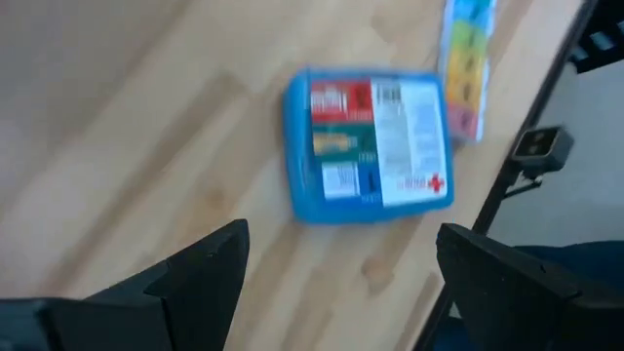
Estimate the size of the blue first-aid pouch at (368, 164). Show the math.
True size ≈ 14.5 cm
Endpoints: (364, 71), (371, 222)
Size in pixels = √((371 − 364)² + (222 − 71)²) = 151 px
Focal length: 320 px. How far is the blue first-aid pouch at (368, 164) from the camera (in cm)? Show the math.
Distance = focal length × true size ÷ size in pixels = 320 × 14.5 ÷ 151 = 30.7 cm
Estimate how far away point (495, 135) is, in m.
0.418
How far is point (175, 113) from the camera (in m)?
0.282
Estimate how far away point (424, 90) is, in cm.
32.8
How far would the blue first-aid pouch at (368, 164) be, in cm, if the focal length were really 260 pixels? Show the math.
Distance = focal length × true size ÷ size in pixels = 260 × 14.5 ÷ 151 = 25.0 cm
